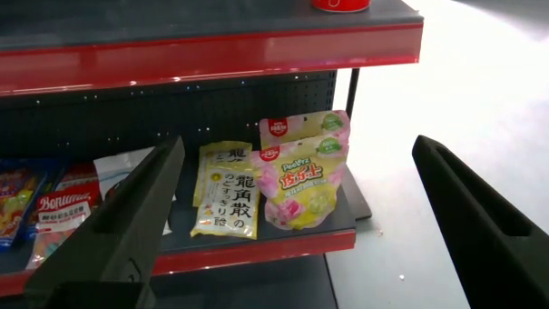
<question>How far from the camera would you say the snack bags at (298, 174) is, in cm? Number only.</question>
<answer>54.0</answer>
<question>Work out how far the surface at (263, 304) is from the camera's viewpoint. Give it in cm. Number only.</question>
<answer>92.4</answer>
<question>how far away is the surface at (494, 47) from the surface at (81, 50)
Give it in cm. Number only.</question>
<answer>253.6</answer>
